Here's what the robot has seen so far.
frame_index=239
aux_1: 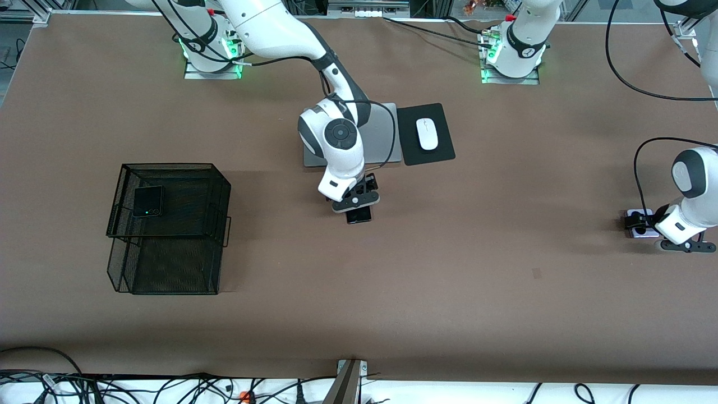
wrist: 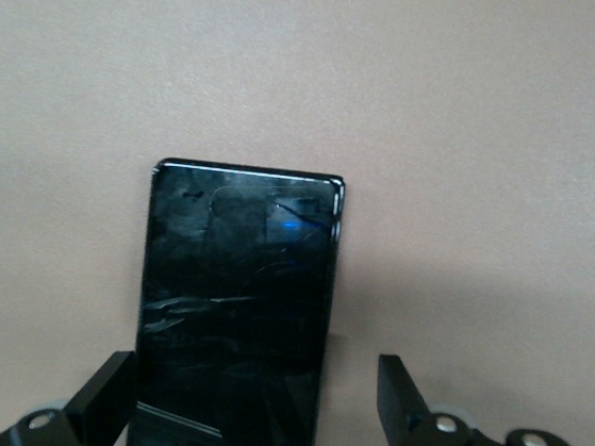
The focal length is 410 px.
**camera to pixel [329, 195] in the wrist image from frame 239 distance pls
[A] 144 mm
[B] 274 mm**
A

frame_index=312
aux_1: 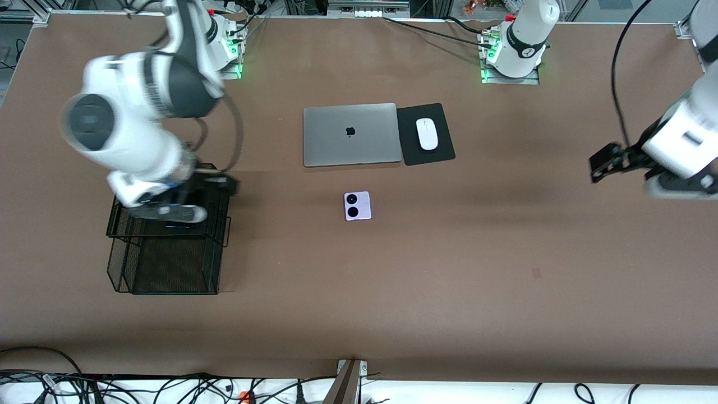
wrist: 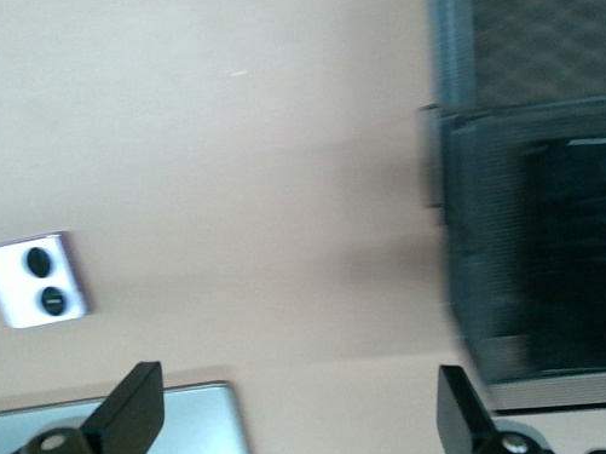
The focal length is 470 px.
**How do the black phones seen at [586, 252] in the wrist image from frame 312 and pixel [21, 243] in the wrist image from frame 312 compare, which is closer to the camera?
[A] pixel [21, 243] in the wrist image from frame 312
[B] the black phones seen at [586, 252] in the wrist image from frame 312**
B

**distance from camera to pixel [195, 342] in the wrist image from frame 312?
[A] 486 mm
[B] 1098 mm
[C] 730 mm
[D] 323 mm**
A

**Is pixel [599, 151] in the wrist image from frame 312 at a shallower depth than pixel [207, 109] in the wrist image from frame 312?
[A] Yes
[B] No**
A

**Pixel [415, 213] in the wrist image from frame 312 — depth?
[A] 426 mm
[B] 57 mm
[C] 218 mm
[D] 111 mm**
A

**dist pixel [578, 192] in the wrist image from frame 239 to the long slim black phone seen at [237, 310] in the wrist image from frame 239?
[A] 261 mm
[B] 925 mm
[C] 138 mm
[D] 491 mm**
C

